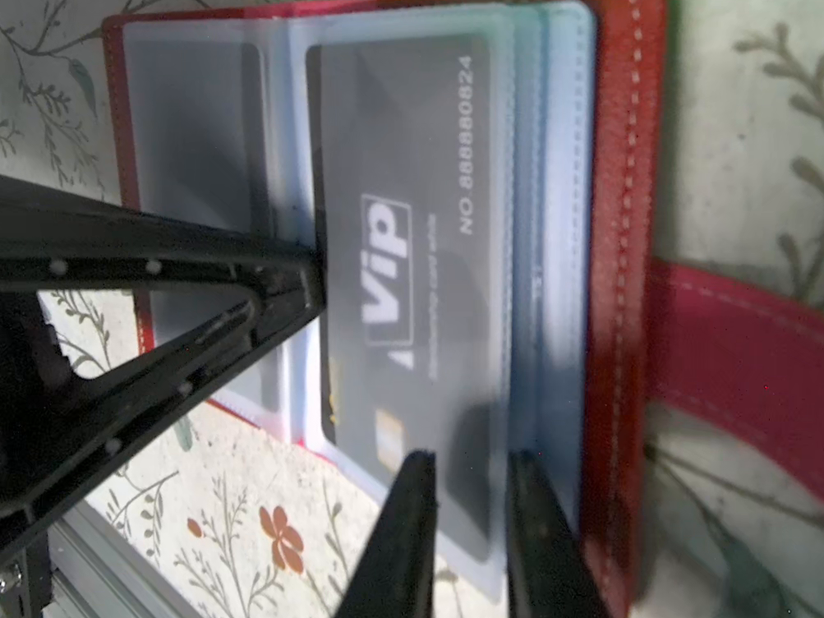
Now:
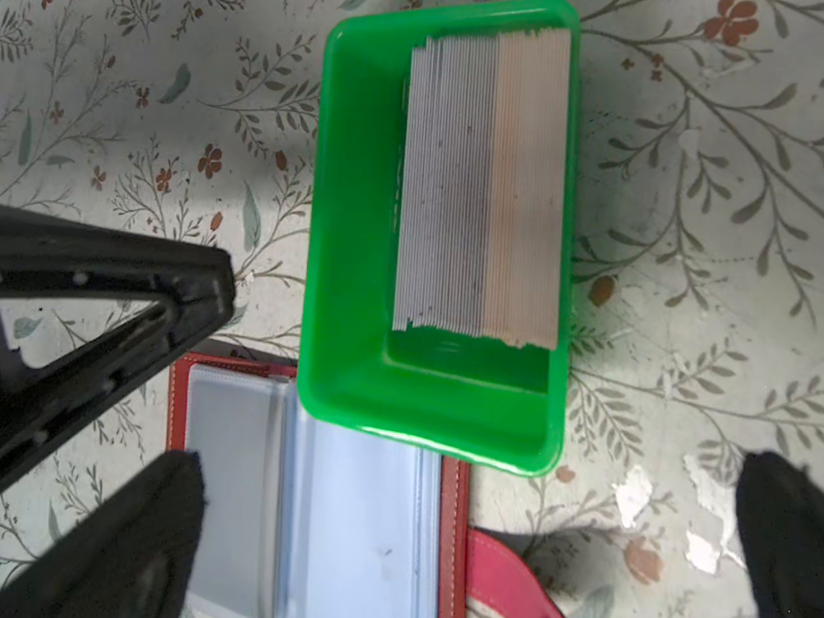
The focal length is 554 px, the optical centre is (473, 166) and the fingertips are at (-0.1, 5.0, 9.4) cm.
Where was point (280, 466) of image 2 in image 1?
[271, 150]
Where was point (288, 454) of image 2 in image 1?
[282, 130]
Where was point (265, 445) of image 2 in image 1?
[243, 120]
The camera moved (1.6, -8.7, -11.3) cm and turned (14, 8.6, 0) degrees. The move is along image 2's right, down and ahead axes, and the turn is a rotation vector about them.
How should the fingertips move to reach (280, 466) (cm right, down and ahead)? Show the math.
Same point in image 1: (271, 150)
Lens distortion: small, but non-square pixels can throw off triangulation
Estimated depth: about 23.0 cm
Right of the camera: about -8.0 cm
Down from the camera: about 11.7 cm
Offset = (right, down, depth) - fingertips = (-8.0, 11.7, 23.0) - (-0.1, 5.0, 9.4) = (-7.9, 6.7, 13.6) cm
Between the fingers? no
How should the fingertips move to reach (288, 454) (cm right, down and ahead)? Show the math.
Same point in image 1: (282, 130)
Lens distortion: small, but non-square pixels can throw off triangulation
Estimated depth: about 23.0 cm
Right of the camera: about -7.7 cm
Down from the camera: about 11.2 cm
Offset = (right, down, depth) - fingertips = (-7.7, 11.2, 23.0) - (-0.1, 5.0, 9.4) = (-7.6, 6.2, 13.6) cm
Between the fingers? no
